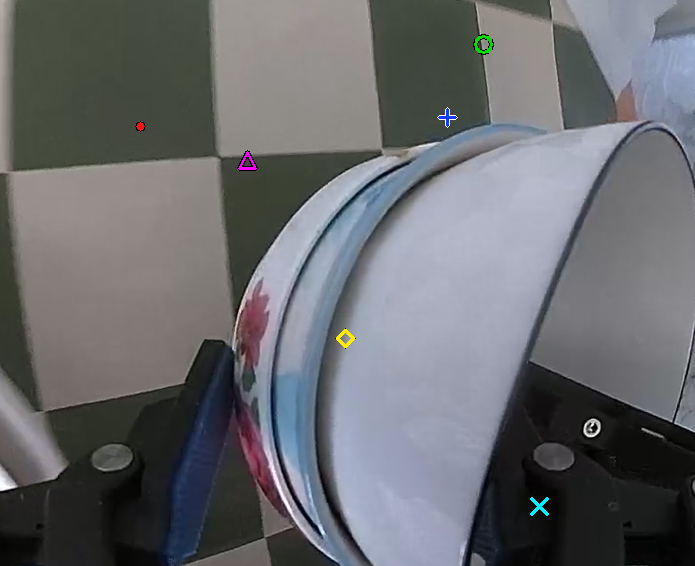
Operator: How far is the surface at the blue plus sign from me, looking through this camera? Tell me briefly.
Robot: Roughly 25.6 centimeters.
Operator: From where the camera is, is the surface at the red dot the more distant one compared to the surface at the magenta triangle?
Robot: nope
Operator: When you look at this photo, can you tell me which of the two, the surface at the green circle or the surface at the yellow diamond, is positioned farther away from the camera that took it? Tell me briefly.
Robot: The surface at the green circle is more distant.
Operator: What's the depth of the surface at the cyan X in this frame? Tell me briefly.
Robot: Looks like 7.7 centimeters.
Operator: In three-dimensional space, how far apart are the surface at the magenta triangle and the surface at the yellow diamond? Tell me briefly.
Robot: roughly 12.4 centimeters
